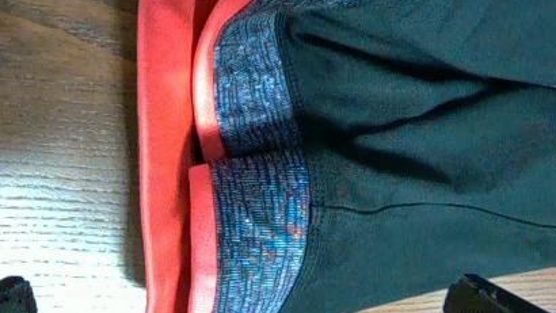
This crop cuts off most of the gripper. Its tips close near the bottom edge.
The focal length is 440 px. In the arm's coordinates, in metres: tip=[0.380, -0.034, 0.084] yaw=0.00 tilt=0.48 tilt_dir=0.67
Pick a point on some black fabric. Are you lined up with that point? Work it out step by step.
Black fabric: at (484, 106)
Spot straight below the gripper: (168, 211)
Gap right in the image ≈ 0.173 m
Gap up in the image ≈ 0.032 m
Image right, in the arm's axes = (cos(yaw), sin(yaw)) = (cos(0.00), sin(0.00)) = (1.000, 0.000)
Image up, in the arm's axes = (-sin(yaw), cos(yaw)) = (0.000, 1.000)
Move = gap right * image right + gap up * image up = 0.173 * (1.000, 0.000) + 0.032 * (0.000, 1.000) = (0.173, 0.032) m
Target = tip + move = (0.380, -0.034) + (0.173, 0.032) = (0.553, -0.002) m
Length of the move = sqrt(0.173^2 + 0.032^2) = 0.176 m
Lined up (within 0.02 m)? 0.176 >= 0.02, so no
